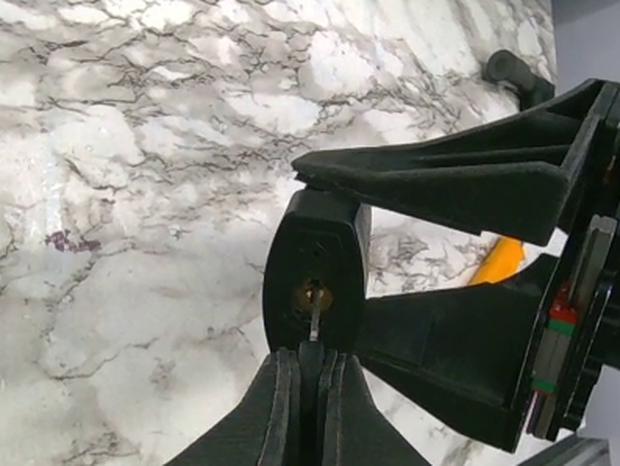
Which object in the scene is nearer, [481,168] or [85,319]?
[481,168]

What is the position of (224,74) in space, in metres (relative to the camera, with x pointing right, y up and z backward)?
(-0.048, 0.090, -0.362)

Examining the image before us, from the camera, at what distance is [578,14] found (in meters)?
0.731

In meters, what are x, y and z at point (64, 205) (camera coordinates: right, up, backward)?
(-0.111, 0.012, -0.287)

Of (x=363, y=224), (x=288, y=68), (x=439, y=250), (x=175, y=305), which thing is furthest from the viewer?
(x=439, y=250)

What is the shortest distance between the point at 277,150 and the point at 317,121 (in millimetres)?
45

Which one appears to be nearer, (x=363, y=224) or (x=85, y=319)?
(x=363, y=224)

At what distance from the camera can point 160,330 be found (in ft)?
1.019

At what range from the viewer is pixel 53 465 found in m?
0.265

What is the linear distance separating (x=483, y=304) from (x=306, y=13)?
0.265 m

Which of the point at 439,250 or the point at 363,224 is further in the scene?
the point at 439,250

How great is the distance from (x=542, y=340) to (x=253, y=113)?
0.817ft

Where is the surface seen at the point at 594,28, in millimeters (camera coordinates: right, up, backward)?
(332, 237, -718)

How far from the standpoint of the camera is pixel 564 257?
0.606ft

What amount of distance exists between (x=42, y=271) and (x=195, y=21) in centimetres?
16.4

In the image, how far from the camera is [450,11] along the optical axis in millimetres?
555

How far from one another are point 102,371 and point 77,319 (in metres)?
0.027

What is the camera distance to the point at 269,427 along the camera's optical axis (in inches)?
3.63

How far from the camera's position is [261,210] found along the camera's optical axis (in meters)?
0.369

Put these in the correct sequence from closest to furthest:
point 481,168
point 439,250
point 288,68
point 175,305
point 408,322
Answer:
point 481,168, point 408,322, point 175,305, point 288,68, point 439,250

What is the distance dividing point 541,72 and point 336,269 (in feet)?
1.971

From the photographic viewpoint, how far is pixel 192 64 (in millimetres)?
348

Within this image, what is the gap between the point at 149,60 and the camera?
0.329 metres
